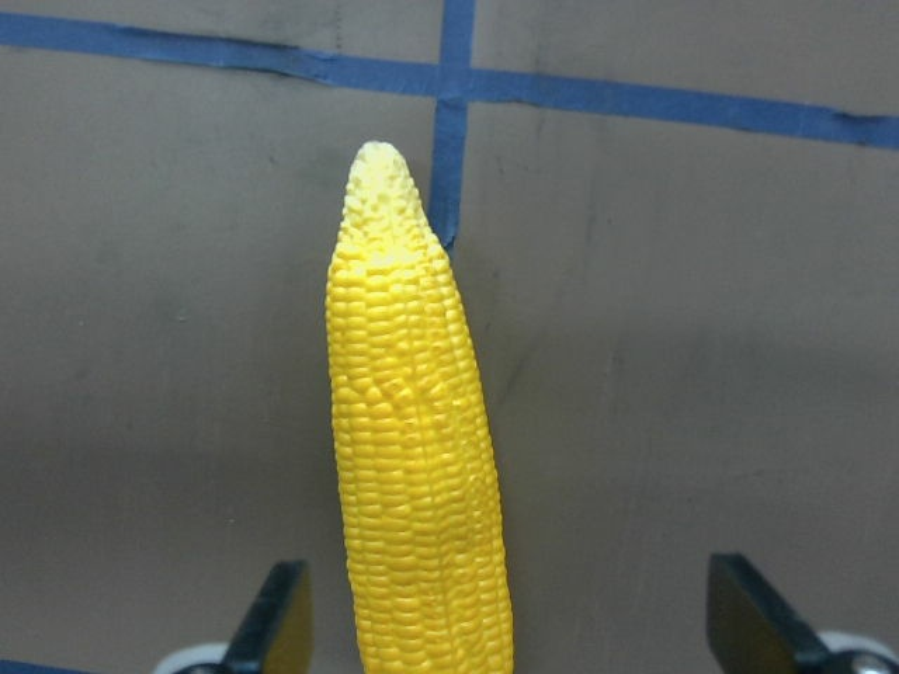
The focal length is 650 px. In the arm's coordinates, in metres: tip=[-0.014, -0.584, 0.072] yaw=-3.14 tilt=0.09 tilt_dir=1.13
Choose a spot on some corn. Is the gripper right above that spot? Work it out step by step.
Corn: pixel (419, 492)
Spot straight below the gripper: (498, 498)
Error right in the picture ≈ -0.023 m
Error up in the picture ≈ 0.009 m
Picture right, in the arm's axes = (cos(yaw), sin(yaw)) = (cos(-3.14), sin(-3.14)) = (-1.000, -0.002)
Picture up, in the arm's axes = (-sin(yaw), cos(yaw)) = (0.002, -1.000)
Move = error right · picture right + error up · picture up = -0.023 · (-1.000, -0.002) + 0.009 · (0.002, -1.000) = (0.023, -0.009) m
New position = tip + move = (-0.014, -0.584) + (0.023, -0.009) = (0.009, -0.593) m
Length of the move = √(0.023² + (-0.009)²) = 0.025 m
Lined up (within 0.02 m)? 0.025 ≥ 0.02, so no
